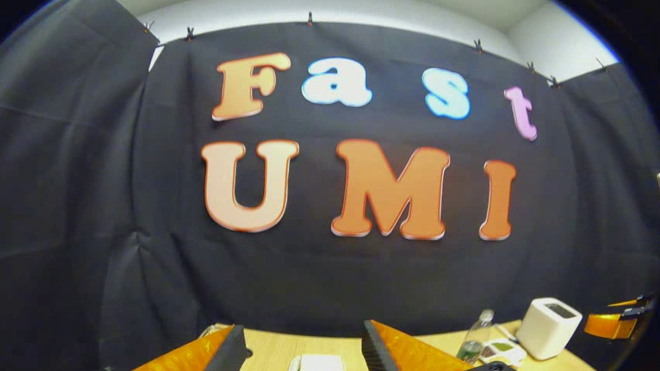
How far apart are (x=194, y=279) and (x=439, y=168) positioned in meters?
0.905

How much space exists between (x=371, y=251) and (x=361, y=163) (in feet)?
0.958

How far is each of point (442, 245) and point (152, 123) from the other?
1092 millimetres

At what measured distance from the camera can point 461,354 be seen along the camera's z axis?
415 millimetres

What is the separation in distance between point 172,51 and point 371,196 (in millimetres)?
1167

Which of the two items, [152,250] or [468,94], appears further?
[468,94]

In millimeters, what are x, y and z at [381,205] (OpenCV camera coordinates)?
(149, 63, 699)

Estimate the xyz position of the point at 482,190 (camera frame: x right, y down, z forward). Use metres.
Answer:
(0.505, 0.002, 0.704)

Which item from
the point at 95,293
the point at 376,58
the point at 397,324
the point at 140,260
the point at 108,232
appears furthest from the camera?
the point at 376,58

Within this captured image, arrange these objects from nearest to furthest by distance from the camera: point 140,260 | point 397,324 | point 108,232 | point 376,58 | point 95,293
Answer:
point 95,293 → point 108,232 → point 140,260 → point 397,324 → point 376,58

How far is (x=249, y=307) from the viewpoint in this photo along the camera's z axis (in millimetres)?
705

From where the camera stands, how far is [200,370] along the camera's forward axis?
64 mm

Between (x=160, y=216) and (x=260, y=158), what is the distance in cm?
40.2

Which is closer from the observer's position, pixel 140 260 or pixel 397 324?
pixel 140 260

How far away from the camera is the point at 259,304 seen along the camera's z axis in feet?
2.309

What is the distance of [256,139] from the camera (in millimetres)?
735

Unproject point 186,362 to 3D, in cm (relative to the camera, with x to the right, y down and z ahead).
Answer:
(-6.1, 8.8, 6.8)

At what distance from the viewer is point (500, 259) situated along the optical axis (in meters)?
0.695

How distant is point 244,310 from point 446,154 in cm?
88.8

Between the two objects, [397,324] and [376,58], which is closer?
[397,324]

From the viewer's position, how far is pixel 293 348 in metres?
0.554

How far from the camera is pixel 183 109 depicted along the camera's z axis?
2.544 feet

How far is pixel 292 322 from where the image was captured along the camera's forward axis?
27.86 inches
